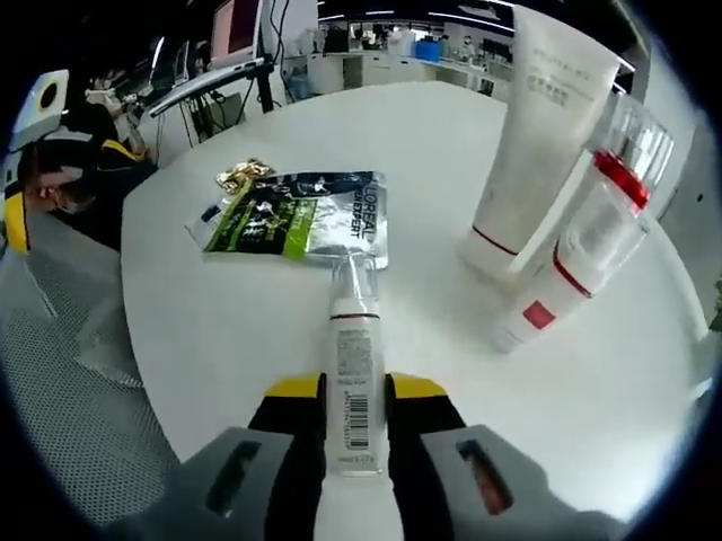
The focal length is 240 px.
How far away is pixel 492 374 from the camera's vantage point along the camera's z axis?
0.122 metres

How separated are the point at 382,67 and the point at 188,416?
3019 mm

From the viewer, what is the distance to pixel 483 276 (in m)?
0.166

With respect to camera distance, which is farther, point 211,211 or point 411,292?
point 211,211

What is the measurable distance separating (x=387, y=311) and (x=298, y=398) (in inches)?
3.36

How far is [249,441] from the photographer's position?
0.171 ft

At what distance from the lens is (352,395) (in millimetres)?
96

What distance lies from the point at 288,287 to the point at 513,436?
0.184m

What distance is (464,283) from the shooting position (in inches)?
6.39

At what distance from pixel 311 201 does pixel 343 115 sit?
0.271 metres

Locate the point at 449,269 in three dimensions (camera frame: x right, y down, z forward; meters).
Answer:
(0.068, 0.001, 0.170)

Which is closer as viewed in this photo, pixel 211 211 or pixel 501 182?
pixel 501 182

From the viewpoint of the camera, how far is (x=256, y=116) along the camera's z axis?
0.410m

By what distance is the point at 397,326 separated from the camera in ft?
0.475

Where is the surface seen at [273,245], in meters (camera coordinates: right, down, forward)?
(-0.069, -0.019, 0.181)

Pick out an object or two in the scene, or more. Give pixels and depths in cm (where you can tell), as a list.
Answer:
- grey mesh chair (68, 372)
- red band (623, 179)
- barcode (353, 372): 10.2 cm
- tall white tube (542, 135): 7.9 cm
- gold packet (243, 173): 25.5 cm

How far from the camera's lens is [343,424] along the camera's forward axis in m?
0.089

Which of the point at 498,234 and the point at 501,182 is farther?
the point at 498,234
